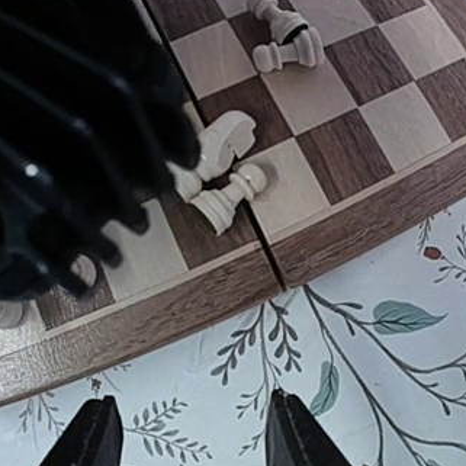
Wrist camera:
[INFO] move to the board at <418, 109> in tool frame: 9.6 centimetres right, 2.9 centimetres up, 11.6 centimetres forward
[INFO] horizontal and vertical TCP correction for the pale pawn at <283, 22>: 3.9 centimetres right, 5.8 centimetres up
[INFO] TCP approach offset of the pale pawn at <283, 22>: 13.2 centimetres
